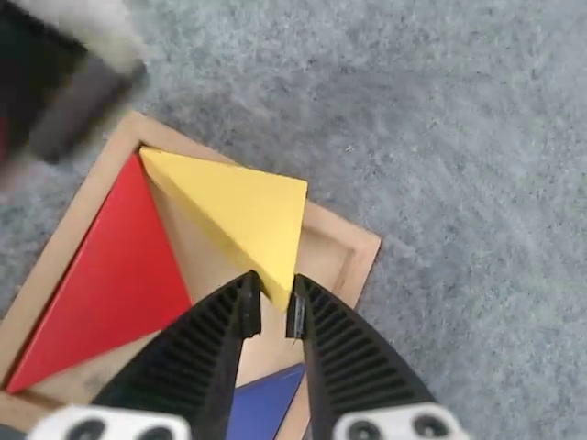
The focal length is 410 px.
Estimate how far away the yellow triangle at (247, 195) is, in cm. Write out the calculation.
Real span: about 3.3 cm
Endpoints: (207, 235), (270, 173)
Apparent span = sqrt((270 - 207)^2 + (235 - 173)^2) = 88 px
Distance from the camera = focal length * real span / apparent span = 410 * 3.3 / 88 = 15.4 cm
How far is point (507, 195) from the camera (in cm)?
21.8
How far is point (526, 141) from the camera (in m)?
0.224
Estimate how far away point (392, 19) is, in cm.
20.7
